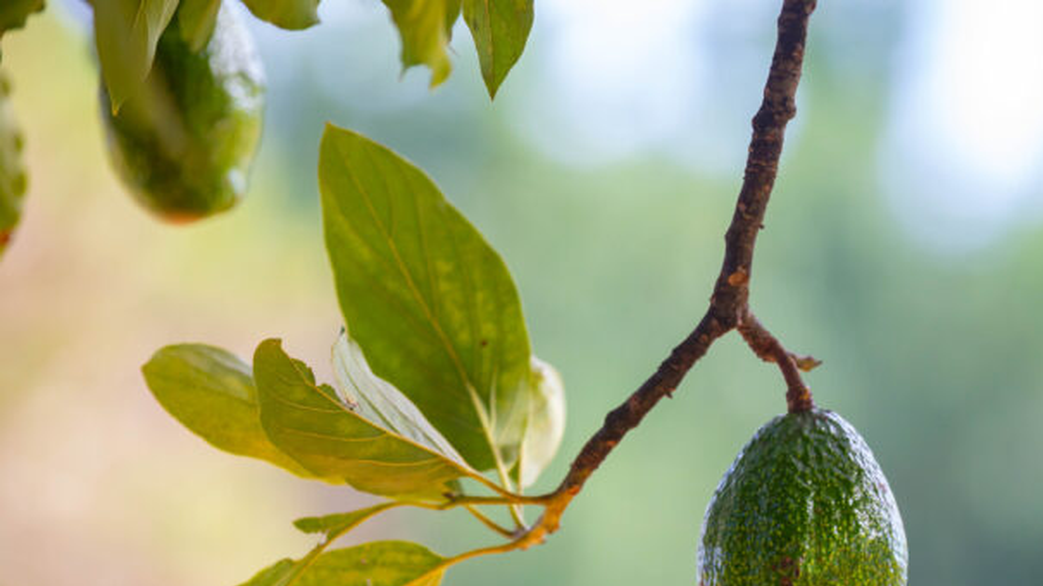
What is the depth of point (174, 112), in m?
1.39
